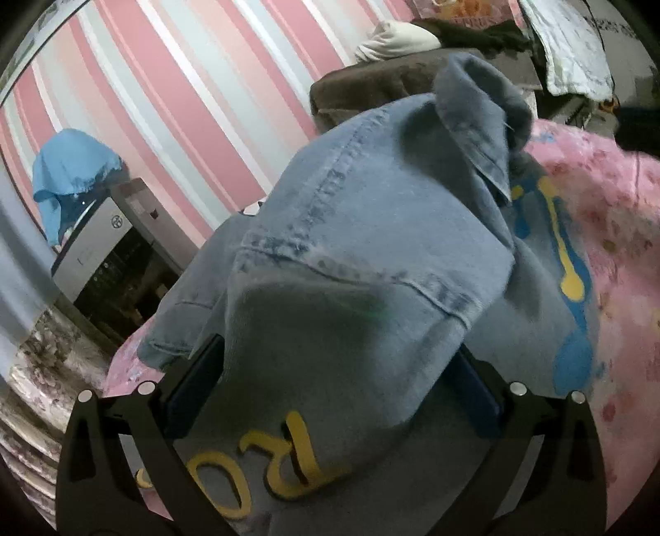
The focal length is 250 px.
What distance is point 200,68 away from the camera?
1.926ft

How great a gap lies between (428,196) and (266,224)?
0.10 m

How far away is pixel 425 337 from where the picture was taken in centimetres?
8.8

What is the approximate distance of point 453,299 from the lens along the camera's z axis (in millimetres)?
95

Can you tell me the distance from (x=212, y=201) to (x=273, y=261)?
840mm

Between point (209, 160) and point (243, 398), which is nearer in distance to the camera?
point (243, 398)

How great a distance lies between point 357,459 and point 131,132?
100.8 cm

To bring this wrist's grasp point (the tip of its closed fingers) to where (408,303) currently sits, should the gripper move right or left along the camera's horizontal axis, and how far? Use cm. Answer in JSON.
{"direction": "right", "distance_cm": 3.1}

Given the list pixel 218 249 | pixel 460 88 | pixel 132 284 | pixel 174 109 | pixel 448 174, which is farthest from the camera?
pixel 174 109

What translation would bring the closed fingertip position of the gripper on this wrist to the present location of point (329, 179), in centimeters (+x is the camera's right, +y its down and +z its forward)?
(0.0, -8.8, 2.0)

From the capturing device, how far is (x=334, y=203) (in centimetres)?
14.3

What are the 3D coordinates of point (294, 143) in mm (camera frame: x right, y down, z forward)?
(-127, -446, 850)

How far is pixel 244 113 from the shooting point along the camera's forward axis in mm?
732

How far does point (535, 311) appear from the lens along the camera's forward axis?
0.09 meters

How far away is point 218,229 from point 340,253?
191 mm

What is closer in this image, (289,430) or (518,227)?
(289,430)

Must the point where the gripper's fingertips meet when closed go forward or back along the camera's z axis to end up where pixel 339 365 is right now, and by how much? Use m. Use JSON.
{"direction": "back", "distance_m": 0.043}

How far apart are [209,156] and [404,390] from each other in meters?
0.91

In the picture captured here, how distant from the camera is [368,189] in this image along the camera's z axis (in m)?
0.15

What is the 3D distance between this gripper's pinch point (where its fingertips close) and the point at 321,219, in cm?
6.1

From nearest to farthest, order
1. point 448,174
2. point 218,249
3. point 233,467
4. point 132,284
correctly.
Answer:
point 233,467 → point 448,174 → point 218,249 → point 132,284

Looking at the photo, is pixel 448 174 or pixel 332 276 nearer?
pixel 332 276

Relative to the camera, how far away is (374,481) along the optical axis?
0.07 meters

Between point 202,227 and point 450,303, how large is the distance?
93.6cm

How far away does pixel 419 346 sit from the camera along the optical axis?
0.284 ft

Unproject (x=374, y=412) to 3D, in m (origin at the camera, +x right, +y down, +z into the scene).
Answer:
(0.016, 0.052, 0.078)

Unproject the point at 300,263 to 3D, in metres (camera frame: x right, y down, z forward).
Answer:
(-0.014, -0.001, 0.121)
